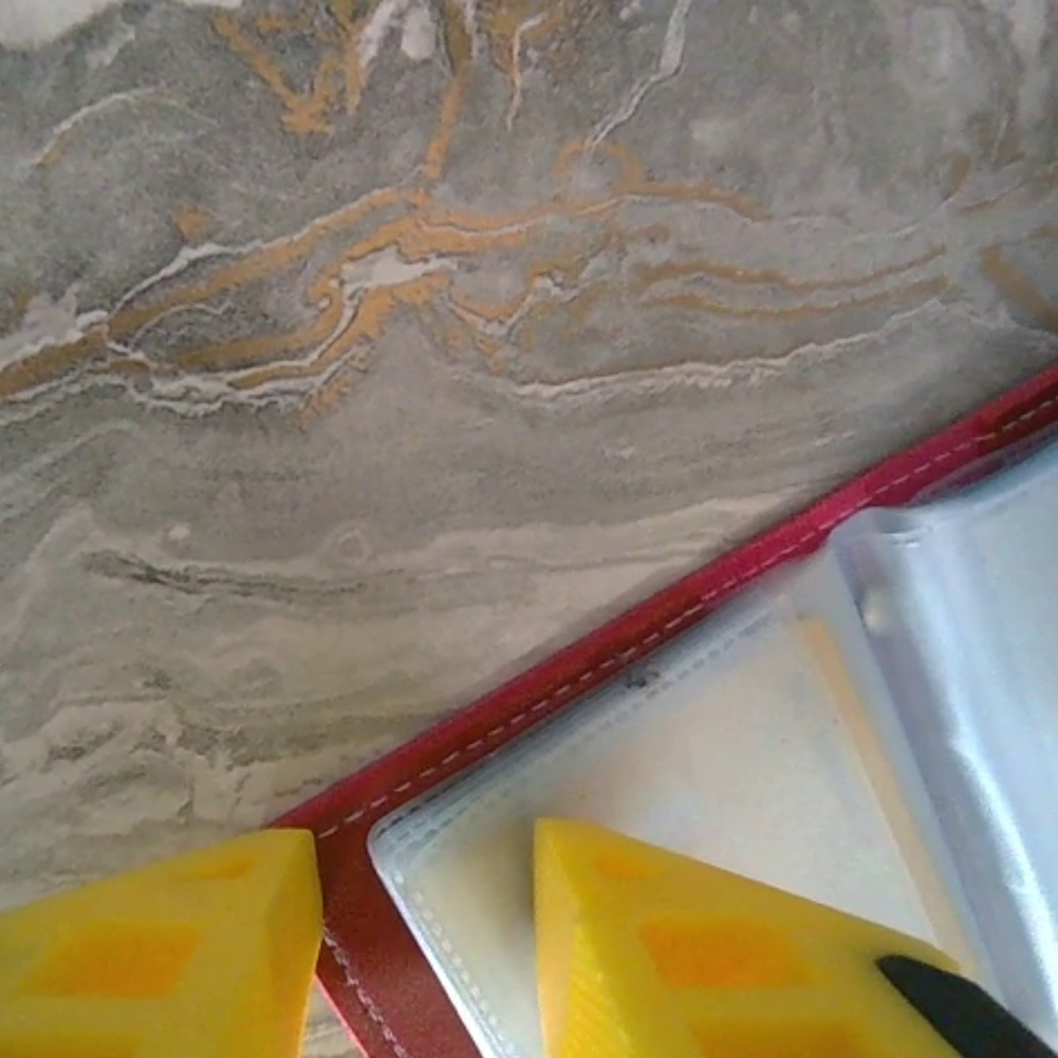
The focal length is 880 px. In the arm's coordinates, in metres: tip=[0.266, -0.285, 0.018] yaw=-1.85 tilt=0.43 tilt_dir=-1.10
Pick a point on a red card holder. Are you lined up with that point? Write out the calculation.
Red card holder: pixel (377, 976)
Spot straight below the gripper: (409, 856)
Offset right in the picture ≈ -0.003 m
Offset up in the picture ≈ -0.015 m
Picture right, in the arm's axes = (cos(yaw), sin(yaw)) = (cos(-1.85), sin(-1.85)) = (-0.276, -0.961)
Picture up, in the arm's axes = (-sin(yaw), cos(yaw)) = (0.961, -0.276)
Move = offset right × picture right + offset up × picture up = -0.003 × (-0.276, -0.961) + (-0.015) × (0.961, -0.276) = (-0.014, 0.007) m
New position = tip + move = (0.266, -0.285) + (-0.014, 0.007) = (0.252, -0.278) m
Distance to move = √((-0.014)² + 0.007²) = 0.016 m
Lined up (within 0.02 m)? 0.016 < 0.02, so yes
